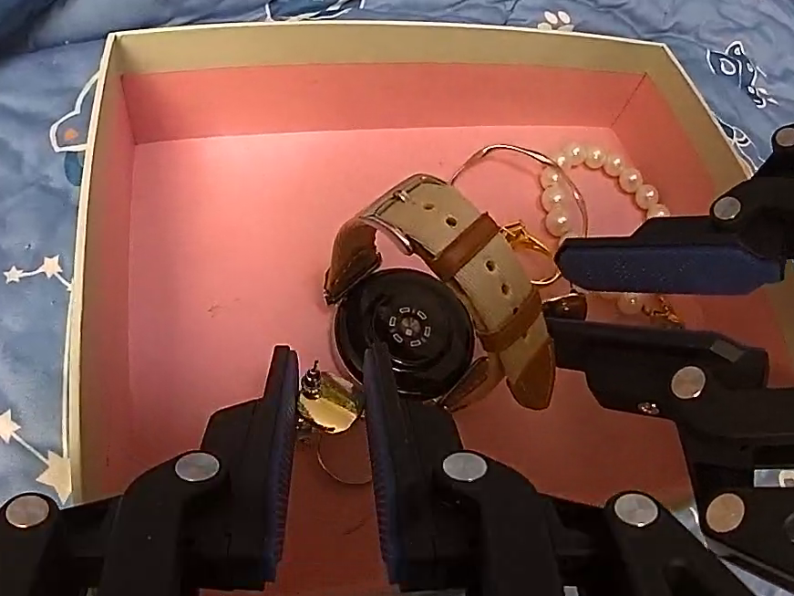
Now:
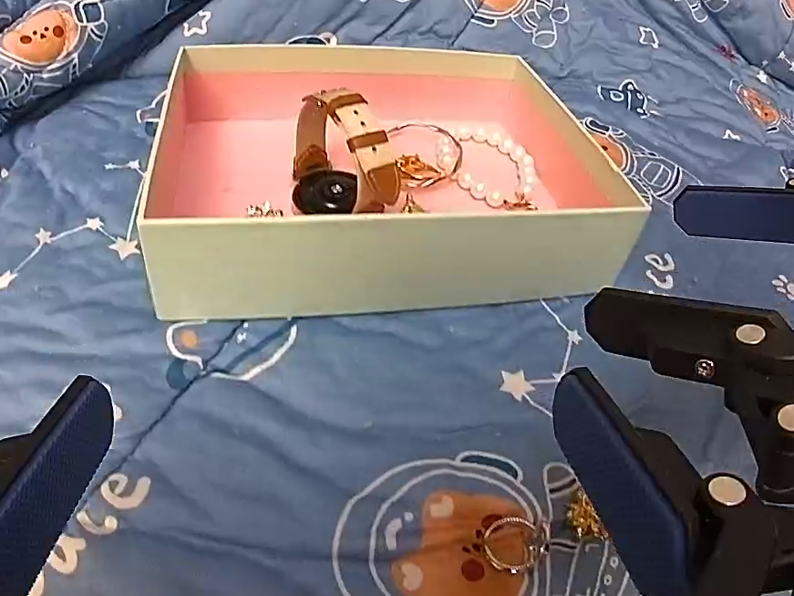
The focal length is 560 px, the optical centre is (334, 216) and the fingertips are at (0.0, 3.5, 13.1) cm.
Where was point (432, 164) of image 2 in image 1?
[539, 236]
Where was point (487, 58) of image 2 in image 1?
[612, 44]
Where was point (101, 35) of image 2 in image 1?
out of view
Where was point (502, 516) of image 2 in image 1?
out of view
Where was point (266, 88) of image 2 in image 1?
[261, 90]
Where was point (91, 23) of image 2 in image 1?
out of view
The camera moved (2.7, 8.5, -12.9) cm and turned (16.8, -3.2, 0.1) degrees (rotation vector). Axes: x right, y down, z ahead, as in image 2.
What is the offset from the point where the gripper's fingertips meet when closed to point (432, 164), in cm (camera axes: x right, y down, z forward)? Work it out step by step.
Match in image 1: (539, 236)
Lens distortion: small
Without the rotation = (539, 236) rotated by (-16.8, 3.2, -0.1) degrees = (588, 409)
Shift in y = 409 - 164 = 245 px
Pixels from centre = 409 - 216 = 193 px
Depth = (focal length * move down - pixels from centre * move ahead) / shift = (560 * 8.5 - 193 * (-12.9)) / 245 = (4760 - (-2489.7)) / 245 = 7249.7 / 245 = 29.6 cm
Right of the camera = (x - centre x) * depth / focal length = (432 - 334) * 29.6 / 560 = 5.2 cm
Down from the camera = (y - centre y) * depth / focal length = (164 - 216) * 29.6 / 560 = -2.7 cm
Offset = (right, down, depth) - fingertips = (5.2, -2.7, 29.6) - (0.0, 3.5, 13.1) = (5.2, -6.2, 16.5) cm
Is that point where the fingertips would close? no
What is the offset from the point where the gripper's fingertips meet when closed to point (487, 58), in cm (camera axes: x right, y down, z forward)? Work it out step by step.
Match in image 1: (612, 44)
Lens distortion: too large to triangulate
Estimated depth ~ 31.5 cm
Right of the camera ~ 9.1 cm
Down from the camera ~ -9.4 cm
Offset = (right, down, depth) - fingertips = (9.1, -9.4, 31.5) - (0.0, 3.5, 13.1) = (9.1, -12.9, 18.4) cm
Is that point where the fingertips would close? no
